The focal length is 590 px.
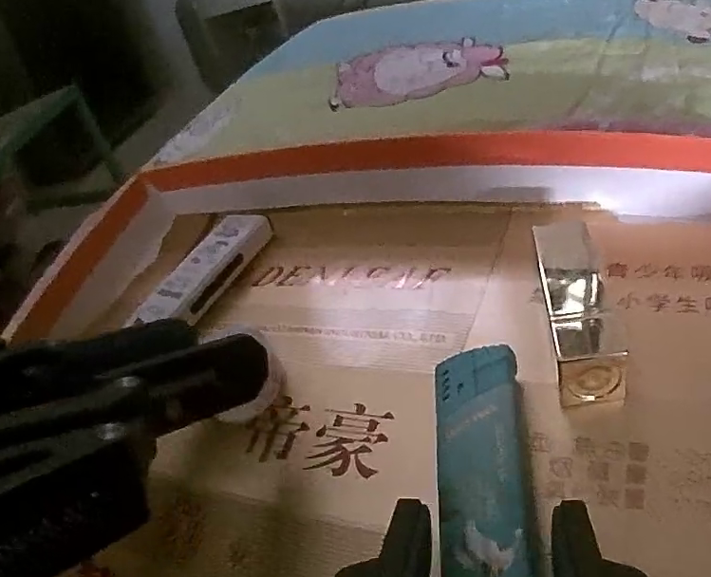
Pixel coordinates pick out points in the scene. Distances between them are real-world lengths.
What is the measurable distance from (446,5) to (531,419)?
1.399 feet

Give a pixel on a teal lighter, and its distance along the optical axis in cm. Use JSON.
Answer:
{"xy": [488, 508], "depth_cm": 12.3}

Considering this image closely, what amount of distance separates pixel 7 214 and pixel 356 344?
6.938 feet

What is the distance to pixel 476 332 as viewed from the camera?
0.179m

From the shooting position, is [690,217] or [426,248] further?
[426,248]

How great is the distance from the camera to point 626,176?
7.47 inches

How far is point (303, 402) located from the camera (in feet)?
0.593

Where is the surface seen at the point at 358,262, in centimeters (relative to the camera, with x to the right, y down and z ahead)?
(0.1, -1.0, 22.6)

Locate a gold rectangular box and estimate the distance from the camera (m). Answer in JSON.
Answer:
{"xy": [583, 323], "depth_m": 0.144}

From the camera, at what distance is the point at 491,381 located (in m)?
0.147

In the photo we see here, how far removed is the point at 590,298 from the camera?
5.89 inches

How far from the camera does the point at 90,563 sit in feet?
0.549

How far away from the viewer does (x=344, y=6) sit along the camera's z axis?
190.6cm

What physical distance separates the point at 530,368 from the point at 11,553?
0.454 ft

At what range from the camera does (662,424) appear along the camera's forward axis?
134mm

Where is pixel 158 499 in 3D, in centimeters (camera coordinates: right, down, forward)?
(-6.7, 6.5, 17.5)

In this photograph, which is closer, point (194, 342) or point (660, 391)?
point (660, 391)

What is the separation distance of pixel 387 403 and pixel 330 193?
4.48 inches
